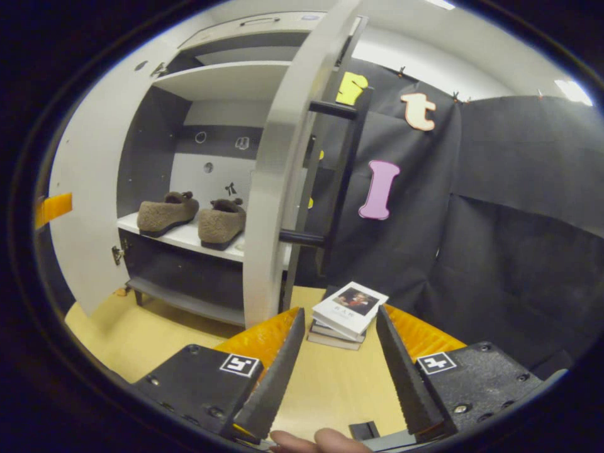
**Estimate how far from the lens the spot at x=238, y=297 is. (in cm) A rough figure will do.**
50 centimetres

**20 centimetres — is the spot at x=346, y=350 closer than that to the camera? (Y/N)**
N

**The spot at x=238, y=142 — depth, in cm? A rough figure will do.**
58 centimetres

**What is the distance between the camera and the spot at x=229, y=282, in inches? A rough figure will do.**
22 inches

